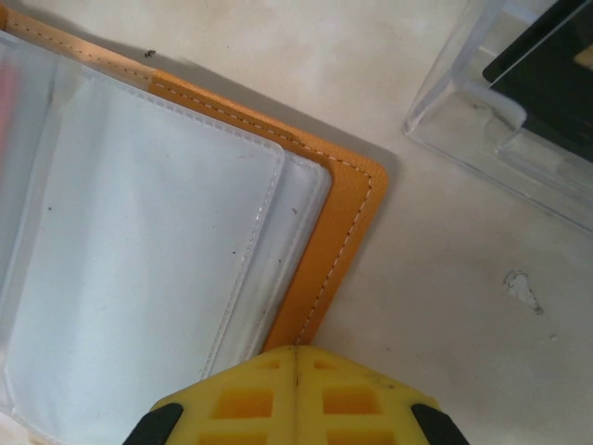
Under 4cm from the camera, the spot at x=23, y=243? No.
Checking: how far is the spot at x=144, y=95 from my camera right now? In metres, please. 0.083
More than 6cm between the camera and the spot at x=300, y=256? Yes.
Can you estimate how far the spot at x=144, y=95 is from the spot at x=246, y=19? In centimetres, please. 3.0
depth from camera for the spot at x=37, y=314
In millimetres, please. 96
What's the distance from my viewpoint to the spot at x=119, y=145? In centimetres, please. 8.4
